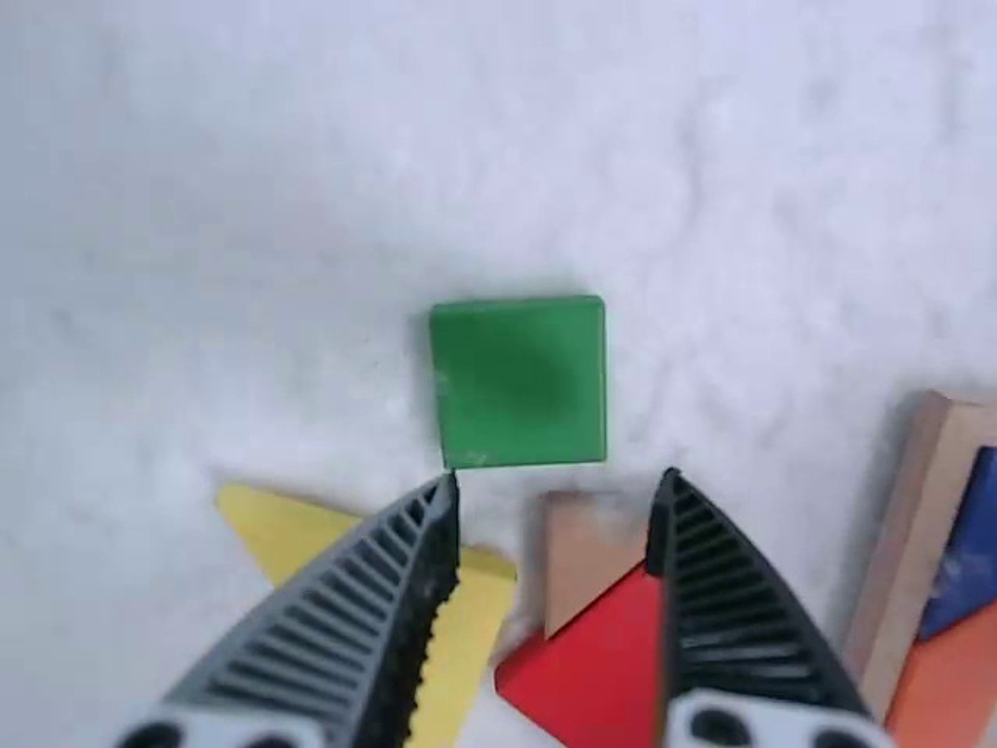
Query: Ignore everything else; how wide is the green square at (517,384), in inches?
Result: Approximately 1.4 inches
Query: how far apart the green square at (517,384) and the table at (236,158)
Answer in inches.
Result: Approximately 2.9 inches
